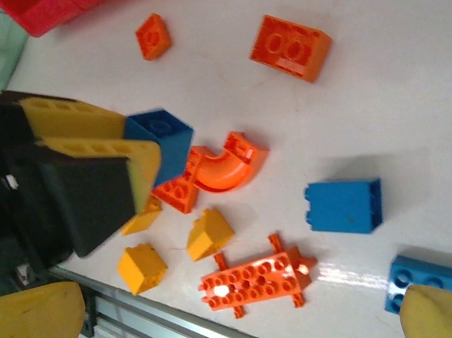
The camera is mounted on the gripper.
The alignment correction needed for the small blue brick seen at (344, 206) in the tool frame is 6.2 cm right and 2.8 cm down.
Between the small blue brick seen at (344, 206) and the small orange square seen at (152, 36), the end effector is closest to the small blue brick.
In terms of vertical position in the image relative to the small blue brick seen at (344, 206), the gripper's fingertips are further down.
